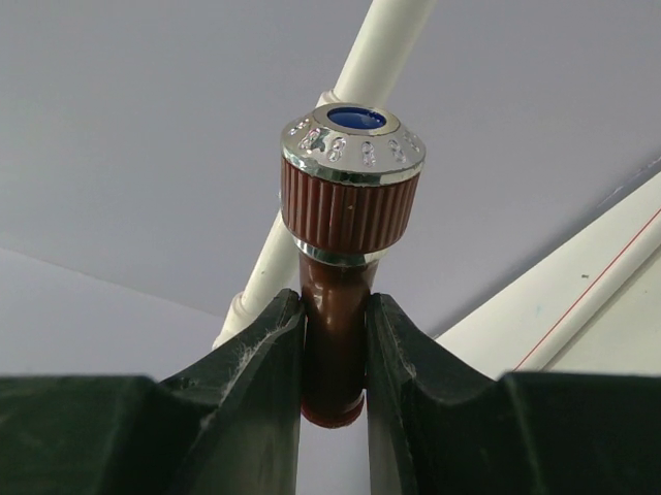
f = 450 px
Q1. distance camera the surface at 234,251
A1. Maybe 759 millimetres.

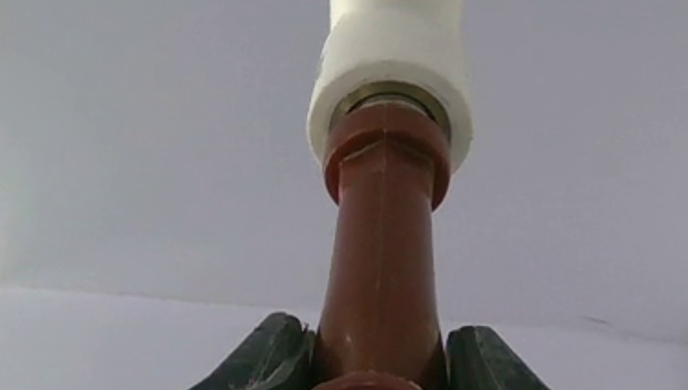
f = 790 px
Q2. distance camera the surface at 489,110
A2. Maybe 640 millimetres.

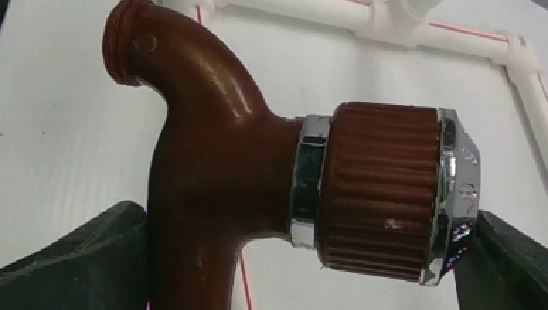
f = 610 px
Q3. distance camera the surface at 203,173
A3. Maybe 127 millimetres.

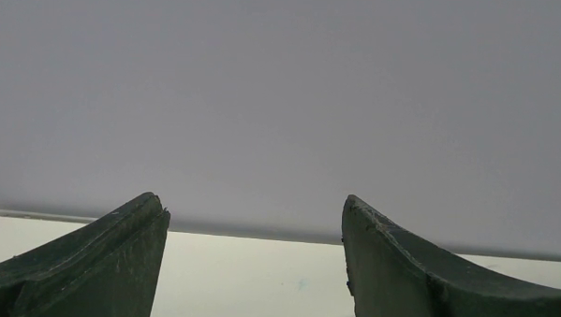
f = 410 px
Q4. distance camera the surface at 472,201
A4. Maybe 650 millimetres.

